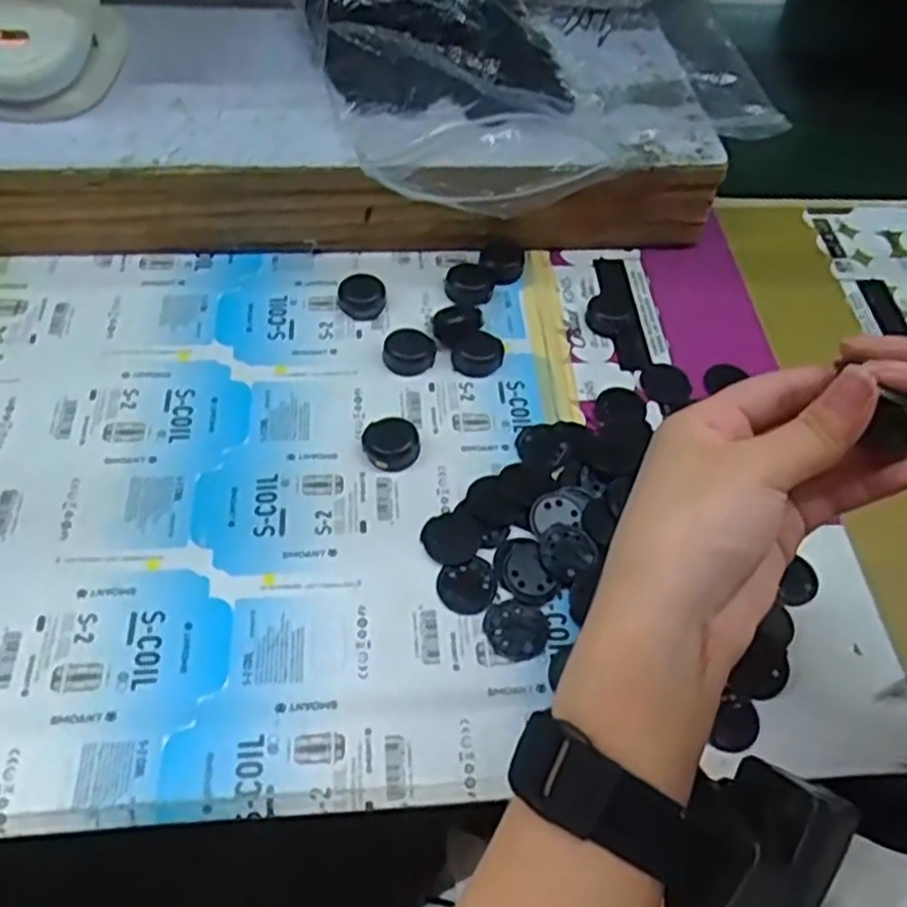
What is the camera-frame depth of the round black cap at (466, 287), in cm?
48.6
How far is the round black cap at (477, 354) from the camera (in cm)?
45.5
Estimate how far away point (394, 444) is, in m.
0.412
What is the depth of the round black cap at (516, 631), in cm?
36.5
